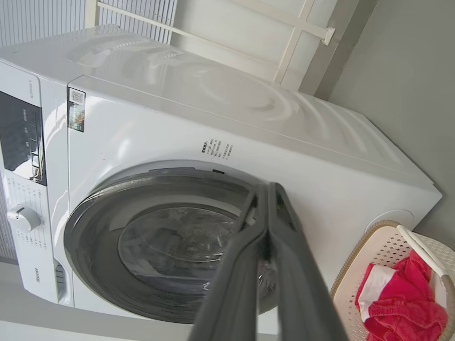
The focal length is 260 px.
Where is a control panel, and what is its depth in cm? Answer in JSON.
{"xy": [18, 132], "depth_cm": 45.5}
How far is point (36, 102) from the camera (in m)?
0.423
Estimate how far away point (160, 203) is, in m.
0.495
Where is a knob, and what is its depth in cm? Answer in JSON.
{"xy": [23, 217], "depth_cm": 52.3}
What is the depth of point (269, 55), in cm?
142.3
